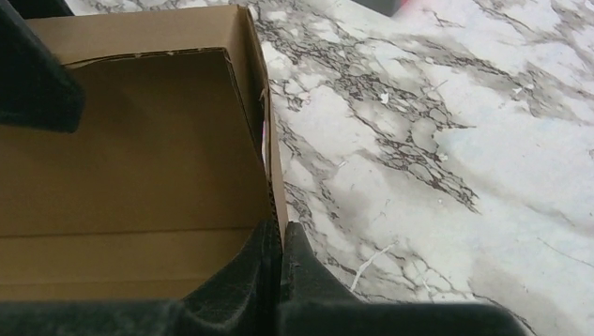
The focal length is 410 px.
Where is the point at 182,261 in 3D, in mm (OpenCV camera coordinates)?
(-54, 44, 192)

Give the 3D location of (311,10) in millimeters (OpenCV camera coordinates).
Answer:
(11, -121, 315)

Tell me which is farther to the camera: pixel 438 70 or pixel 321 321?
pixel 438 70

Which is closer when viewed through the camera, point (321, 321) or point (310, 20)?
point (321, 321)

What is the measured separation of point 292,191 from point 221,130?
0.100m

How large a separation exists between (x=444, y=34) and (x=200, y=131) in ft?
0.731

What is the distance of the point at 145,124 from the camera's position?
0.454 feet

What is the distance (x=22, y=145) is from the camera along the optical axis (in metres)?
0.149

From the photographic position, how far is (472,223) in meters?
0.218

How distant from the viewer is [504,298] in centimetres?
19.7

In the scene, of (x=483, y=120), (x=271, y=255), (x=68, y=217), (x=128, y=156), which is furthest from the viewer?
(x=483, y=120)

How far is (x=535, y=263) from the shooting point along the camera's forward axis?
0.673 feet

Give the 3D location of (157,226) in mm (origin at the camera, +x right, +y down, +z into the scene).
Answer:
(-66, 28, 192)

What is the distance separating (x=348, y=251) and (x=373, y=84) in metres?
0.117

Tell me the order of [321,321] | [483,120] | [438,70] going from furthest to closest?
[438,70], [483,120], [321,321]

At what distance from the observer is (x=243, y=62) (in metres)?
0.121

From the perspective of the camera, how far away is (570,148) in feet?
0.783

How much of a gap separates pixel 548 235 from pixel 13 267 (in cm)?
27.3

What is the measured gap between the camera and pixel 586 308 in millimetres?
192

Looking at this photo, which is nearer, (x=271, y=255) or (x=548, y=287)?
(x=271, y=255)

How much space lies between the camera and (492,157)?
0.239 meters

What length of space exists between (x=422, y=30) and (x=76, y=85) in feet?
0.830

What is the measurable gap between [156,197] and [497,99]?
21.5 centimetres
